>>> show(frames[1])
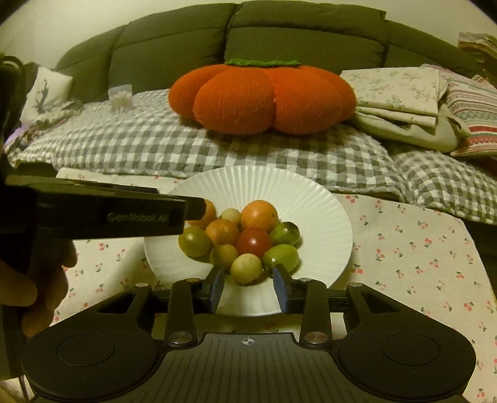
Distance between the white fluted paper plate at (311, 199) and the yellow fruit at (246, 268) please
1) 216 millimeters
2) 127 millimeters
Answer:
2)
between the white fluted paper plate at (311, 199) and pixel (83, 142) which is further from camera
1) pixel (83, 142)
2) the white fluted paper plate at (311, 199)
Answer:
1)
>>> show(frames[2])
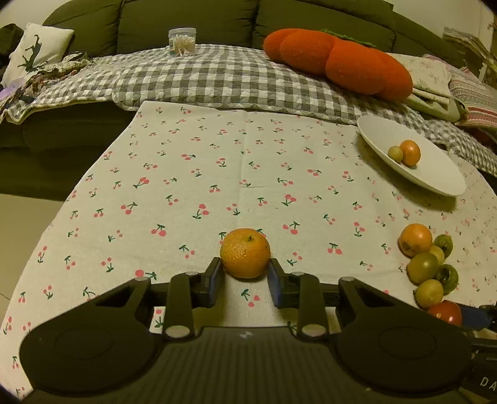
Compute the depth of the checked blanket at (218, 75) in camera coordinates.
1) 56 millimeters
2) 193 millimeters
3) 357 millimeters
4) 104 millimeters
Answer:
3)
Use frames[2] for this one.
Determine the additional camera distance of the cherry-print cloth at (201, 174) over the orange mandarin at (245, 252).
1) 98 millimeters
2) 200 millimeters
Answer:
1)
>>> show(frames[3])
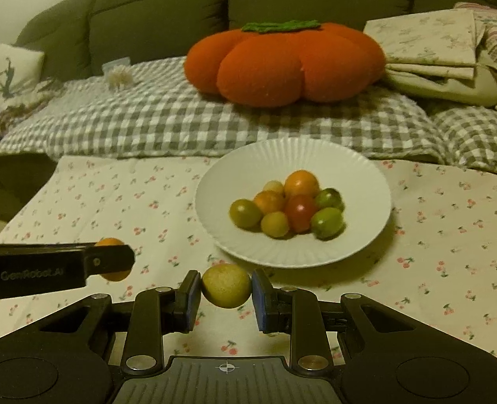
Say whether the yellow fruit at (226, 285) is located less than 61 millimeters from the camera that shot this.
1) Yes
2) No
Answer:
2)
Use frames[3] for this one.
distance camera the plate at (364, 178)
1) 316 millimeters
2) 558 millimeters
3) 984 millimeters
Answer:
1)
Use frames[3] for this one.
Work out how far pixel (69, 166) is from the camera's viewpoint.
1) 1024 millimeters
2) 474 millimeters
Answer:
2)
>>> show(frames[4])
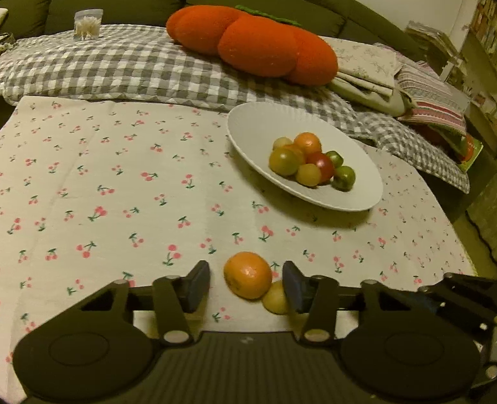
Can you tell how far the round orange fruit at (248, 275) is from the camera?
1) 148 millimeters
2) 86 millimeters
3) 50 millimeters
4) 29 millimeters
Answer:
1)
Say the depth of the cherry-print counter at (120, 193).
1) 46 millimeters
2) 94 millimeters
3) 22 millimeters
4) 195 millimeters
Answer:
4)
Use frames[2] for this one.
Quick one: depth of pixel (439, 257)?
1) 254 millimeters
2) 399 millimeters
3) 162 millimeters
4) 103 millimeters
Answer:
3)
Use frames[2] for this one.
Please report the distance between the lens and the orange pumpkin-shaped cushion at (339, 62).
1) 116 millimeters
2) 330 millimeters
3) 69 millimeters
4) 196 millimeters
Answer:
2)
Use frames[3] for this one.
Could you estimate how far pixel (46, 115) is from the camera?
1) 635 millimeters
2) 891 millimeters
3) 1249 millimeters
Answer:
1)
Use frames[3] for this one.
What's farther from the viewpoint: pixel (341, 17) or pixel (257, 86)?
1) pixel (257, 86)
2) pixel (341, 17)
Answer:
2)
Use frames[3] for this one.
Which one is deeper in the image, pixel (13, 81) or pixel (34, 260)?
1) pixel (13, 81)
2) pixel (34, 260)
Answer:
1)
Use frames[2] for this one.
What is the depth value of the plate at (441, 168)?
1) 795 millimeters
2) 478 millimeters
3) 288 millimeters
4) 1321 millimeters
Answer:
3)
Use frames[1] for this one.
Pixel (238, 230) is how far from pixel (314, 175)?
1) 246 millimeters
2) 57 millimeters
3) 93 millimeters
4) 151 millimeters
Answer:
4)
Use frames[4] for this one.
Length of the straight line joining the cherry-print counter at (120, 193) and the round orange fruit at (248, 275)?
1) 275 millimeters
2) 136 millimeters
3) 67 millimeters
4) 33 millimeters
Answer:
2)
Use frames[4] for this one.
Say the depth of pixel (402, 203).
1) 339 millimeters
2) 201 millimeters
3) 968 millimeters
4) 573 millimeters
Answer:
1)
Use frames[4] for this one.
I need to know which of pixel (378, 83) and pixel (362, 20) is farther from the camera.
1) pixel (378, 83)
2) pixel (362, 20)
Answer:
2)
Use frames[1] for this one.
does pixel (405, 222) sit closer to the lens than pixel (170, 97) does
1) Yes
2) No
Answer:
1)
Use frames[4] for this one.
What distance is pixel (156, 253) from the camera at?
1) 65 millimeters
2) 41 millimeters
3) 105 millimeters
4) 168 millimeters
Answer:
4)
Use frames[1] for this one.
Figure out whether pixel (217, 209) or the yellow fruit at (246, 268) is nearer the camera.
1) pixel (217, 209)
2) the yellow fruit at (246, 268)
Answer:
2)
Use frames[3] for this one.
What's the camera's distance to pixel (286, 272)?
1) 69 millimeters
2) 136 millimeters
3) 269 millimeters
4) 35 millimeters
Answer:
3)
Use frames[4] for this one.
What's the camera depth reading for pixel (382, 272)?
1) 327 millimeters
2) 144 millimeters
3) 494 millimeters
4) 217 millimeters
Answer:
4)
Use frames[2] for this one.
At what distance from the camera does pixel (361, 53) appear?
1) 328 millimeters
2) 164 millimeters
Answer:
1)
